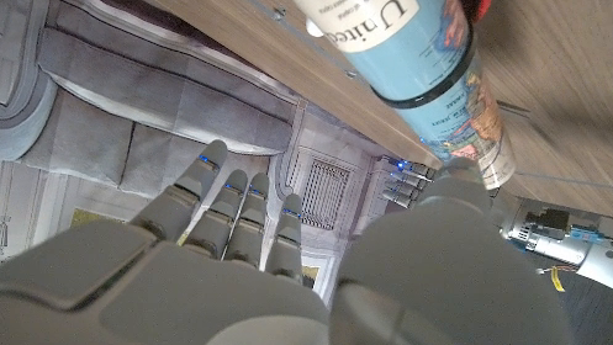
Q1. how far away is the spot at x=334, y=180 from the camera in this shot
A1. 878 millimetres

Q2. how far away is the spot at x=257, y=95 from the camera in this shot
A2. 736 millimetres

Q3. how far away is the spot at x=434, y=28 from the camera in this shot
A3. 146 millimetres

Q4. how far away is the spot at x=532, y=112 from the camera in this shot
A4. 410 millimetres

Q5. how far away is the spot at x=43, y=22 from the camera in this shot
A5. 522 millimetres

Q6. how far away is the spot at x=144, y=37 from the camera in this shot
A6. 620 millimetres

